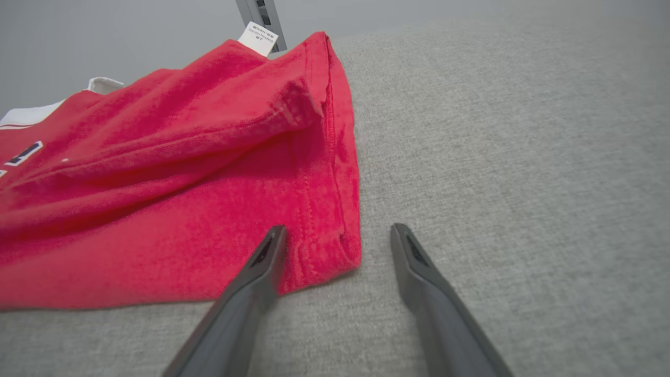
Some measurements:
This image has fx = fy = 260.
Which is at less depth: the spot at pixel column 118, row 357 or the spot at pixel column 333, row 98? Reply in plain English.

The spot at pixel column 118, row 357 is closer.

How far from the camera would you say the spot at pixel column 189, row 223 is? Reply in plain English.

10.8 centimetres from the camera.

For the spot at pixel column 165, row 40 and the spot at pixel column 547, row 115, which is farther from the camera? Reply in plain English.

I'd go with the spot at pixel column 165, row 40.

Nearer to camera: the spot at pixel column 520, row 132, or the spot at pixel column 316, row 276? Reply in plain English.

Pretty sure it's the spot at pixel column 316, row 276.

